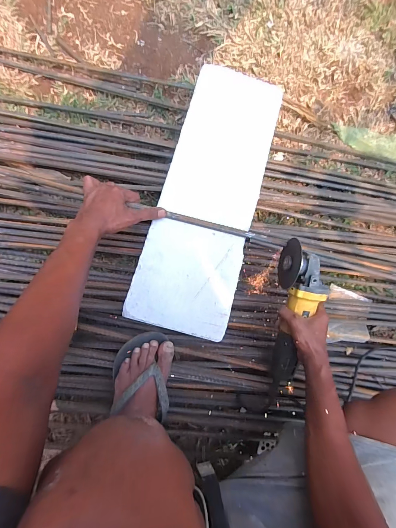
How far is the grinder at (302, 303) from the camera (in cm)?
57.9
